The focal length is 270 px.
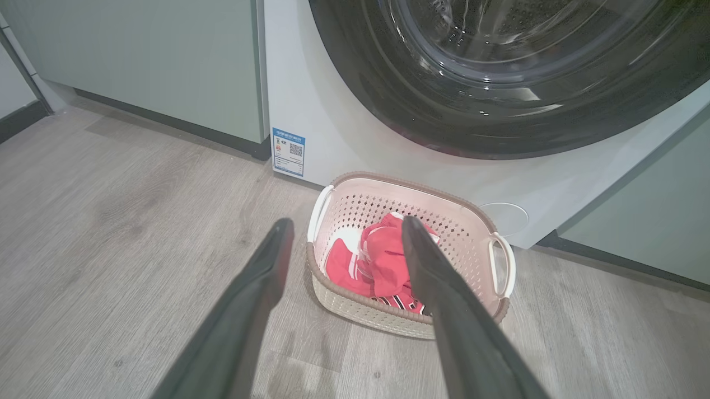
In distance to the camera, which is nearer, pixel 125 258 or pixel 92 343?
pixel 92 343

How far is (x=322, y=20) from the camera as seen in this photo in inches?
13.95

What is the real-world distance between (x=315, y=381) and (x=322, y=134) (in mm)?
421

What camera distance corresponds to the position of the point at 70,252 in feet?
1.534

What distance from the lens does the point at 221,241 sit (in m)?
0.535

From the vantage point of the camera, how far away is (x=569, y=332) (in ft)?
1.747

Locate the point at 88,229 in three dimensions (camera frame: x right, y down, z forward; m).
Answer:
(-0.508, 0.057, 0.502)

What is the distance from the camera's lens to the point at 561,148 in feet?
1.245

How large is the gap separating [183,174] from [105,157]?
0.190 m

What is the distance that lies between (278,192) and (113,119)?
1.656 ft

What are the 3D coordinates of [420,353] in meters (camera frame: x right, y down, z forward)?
(0.113, 0.266, 0.455)

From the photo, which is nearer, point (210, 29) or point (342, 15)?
point (342, 15)

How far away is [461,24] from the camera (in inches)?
14.90

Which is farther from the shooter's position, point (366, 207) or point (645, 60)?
point (366, 207)

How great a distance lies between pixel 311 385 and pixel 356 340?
0.320 ft

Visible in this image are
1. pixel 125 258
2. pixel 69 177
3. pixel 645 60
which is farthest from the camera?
pixel 69 177

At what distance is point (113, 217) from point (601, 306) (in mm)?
1068

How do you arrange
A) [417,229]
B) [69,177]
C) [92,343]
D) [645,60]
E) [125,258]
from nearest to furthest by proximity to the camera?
[417,229] → [645,60] → [92,343] → [125,258] → [69,177]

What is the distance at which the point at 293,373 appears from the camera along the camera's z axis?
0.405 m

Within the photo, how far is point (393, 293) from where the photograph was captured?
396 millimetres

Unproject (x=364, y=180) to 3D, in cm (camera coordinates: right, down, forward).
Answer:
(1.8, -3.5, 50.3)

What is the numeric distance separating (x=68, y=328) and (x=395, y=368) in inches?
20.35

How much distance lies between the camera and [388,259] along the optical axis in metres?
0.410
